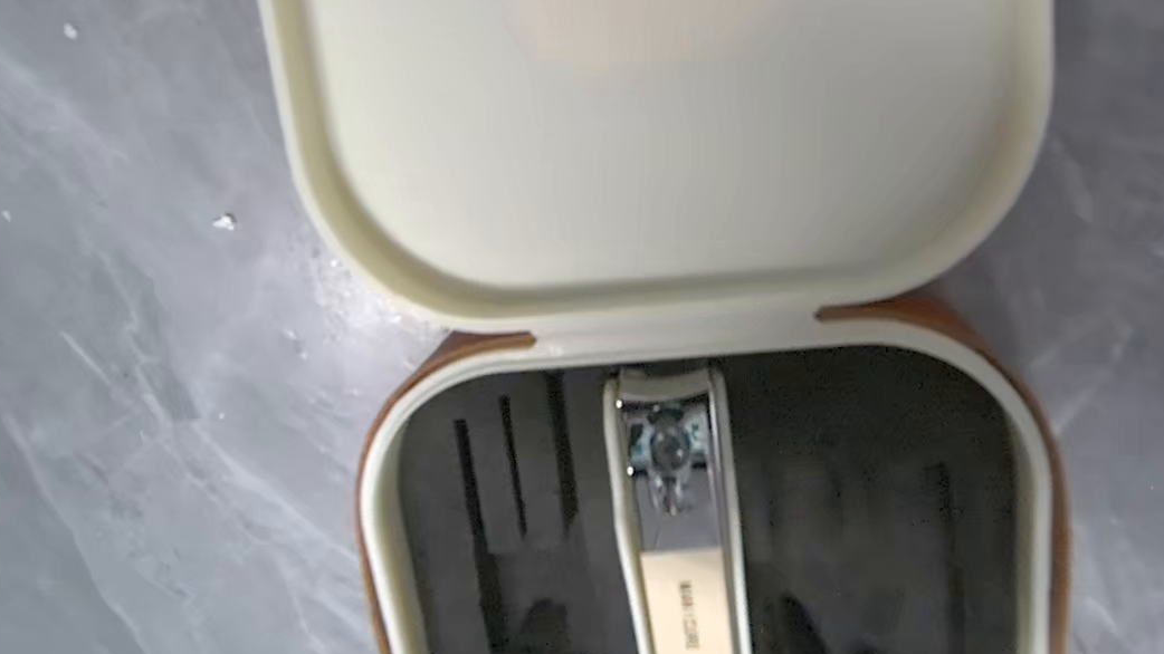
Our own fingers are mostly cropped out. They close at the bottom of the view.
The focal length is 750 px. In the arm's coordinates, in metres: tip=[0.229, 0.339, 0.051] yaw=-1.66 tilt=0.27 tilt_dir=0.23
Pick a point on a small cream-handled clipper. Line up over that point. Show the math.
Small cream-handled clipper: pixel (671, 461)
Spot straight below the gripper: (643, 524)
Error right in the image ≈ 0.004 m
Error up in the image ≈ 0.010 m
Image right, in the arm's axes = (cos(yaw), sin(yaw)) = (cos(-1.66), sin(-1.66)) = (-0.089, -0.996)
Image up, in the arm's axes = (-sin(yaw), cos(yaw)) = (0.996, -0.089)
Move = error right × image right + error up × image up = 0.004 × (-0.089, -0.996) + 0.010 × (0.996, -0.089) = (0.010, -0.005) m
Target = tip + move = (0.229, 0.339) + (0.010, -0.005) = (0.239, 0.334) m
Length of the move = √(0.010² + (-0.005)²) = 0.011 m
Lined up before the move (within 0.02 m)? 0.011 < 0.02, so yes
